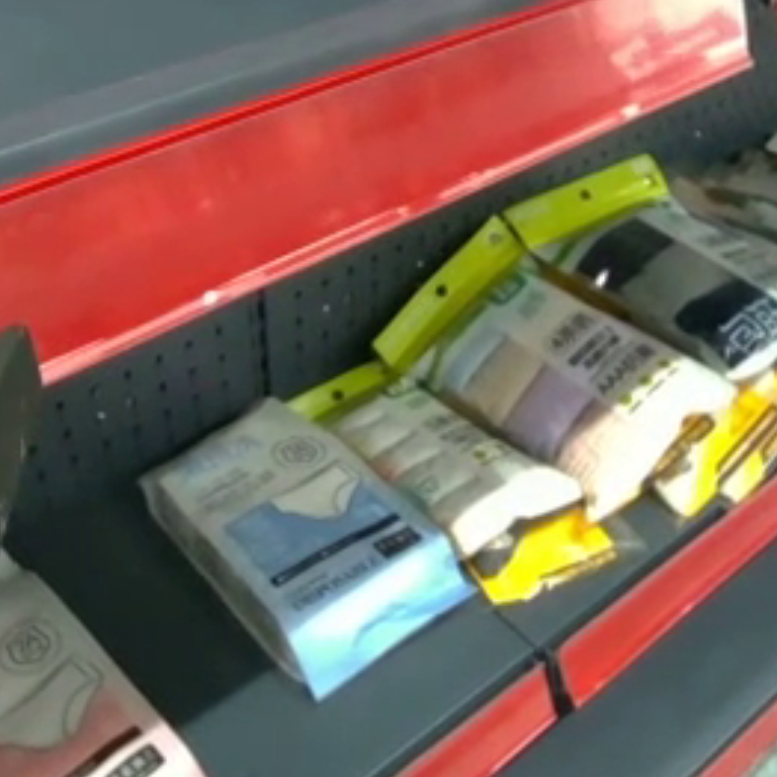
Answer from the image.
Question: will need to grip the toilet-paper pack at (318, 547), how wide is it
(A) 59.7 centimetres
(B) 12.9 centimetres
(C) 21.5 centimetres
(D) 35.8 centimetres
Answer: B

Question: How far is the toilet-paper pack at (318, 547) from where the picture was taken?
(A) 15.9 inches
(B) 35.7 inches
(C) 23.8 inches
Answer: C

